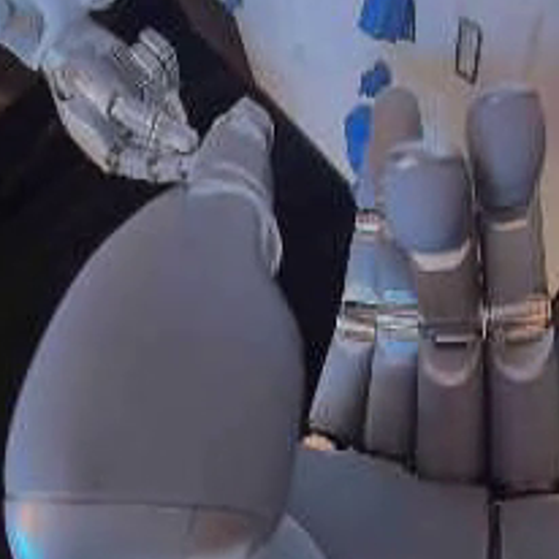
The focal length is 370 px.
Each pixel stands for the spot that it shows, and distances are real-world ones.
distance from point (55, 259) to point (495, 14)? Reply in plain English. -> Close to 0.852 meters.
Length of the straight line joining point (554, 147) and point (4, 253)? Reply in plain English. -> ~1.001 meters
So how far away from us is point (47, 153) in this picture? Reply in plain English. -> I'd estimate 0.776 meters.
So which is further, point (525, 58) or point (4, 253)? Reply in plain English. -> Point (4, 253) is deeper.
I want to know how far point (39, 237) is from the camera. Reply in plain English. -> It's roughly 0.749 meters from the lens.
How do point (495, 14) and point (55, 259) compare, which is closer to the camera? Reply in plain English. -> Point (495, 14) is closer to the camera.
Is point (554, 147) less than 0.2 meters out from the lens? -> Yes
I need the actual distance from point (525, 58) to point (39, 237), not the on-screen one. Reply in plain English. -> roughly 0.910 meters
